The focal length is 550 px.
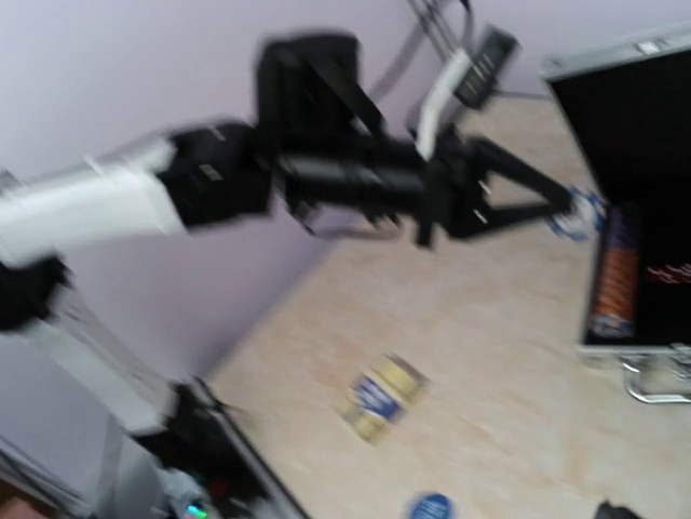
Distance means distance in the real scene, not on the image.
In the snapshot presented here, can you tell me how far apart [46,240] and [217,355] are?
0.53 m

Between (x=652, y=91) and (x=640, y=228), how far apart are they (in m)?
0.16

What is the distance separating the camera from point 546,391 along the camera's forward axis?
52.6 centimetres

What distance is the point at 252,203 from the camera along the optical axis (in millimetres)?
379

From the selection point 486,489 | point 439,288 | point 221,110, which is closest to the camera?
point 486,489

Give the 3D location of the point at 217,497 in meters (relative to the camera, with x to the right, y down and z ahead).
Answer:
(-0.156, 0.303, 0.660)

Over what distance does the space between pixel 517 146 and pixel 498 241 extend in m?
0.20

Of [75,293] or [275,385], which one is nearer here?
[75,293]

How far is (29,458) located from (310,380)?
18.42 inches

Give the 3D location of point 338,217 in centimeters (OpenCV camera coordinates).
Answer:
(-0.3, -7.3, 96.6)

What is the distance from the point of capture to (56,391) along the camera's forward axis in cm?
76.7

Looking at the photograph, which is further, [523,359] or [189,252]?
[189,252]

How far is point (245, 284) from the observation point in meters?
0.91

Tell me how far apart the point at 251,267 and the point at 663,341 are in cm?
63.1

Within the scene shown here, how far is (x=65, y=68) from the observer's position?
666mm

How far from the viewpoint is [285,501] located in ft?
1.99

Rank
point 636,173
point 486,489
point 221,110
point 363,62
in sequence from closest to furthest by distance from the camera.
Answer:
point 486,489
point 636,173
point 221,110
point 363,62

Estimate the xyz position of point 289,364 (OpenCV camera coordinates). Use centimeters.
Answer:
(-7.2, 15.0, 77.7)

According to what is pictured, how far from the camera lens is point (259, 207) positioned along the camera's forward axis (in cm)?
38.1

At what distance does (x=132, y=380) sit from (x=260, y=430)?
222 millimetres

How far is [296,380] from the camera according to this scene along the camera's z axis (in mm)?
749

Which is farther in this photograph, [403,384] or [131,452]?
[131,452]

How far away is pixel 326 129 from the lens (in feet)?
1.18
